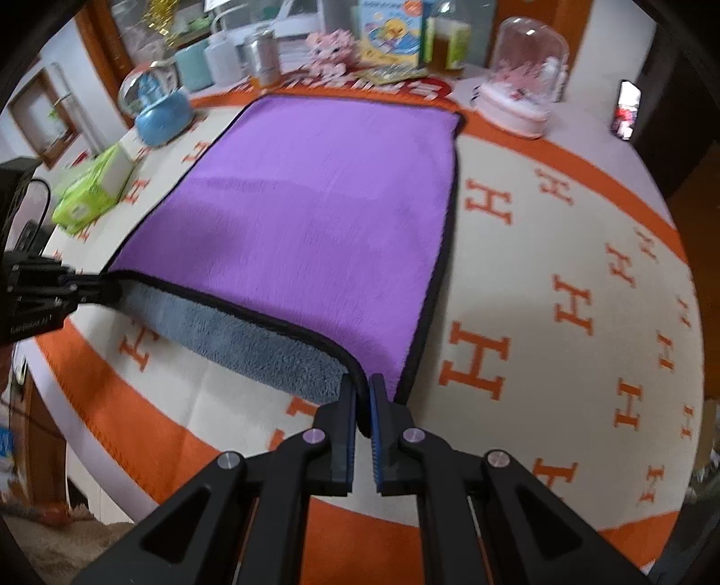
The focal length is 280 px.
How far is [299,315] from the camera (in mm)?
183

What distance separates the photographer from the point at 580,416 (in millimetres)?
151

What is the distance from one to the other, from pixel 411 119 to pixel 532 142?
0.559ft

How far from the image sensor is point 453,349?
0.576 feet

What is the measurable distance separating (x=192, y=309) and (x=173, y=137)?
35.6 cm

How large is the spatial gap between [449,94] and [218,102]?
38.4 centimetres

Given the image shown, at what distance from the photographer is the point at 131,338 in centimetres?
18.3

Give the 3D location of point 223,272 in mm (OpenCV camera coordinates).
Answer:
(-108, -29, 197)

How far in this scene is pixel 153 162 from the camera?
0.278 meters

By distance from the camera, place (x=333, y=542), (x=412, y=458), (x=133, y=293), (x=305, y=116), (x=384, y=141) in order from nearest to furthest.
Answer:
1. (x=412, y=458)
2. (x=333, y=542)
3. (x=133, y=293)
4. (x=384, y=141)
5. (x=305, y=116)

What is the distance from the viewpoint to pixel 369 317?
0.181m

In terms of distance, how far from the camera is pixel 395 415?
0.091m

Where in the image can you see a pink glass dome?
(522,85)

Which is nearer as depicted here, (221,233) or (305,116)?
(221,233)

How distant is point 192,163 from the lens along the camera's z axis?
0.861ft

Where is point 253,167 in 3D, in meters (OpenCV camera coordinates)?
(-0.111, -0.146, 0.240)

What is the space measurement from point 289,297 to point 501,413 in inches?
6.57

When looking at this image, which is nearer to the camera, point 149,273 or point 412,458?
point 412,458
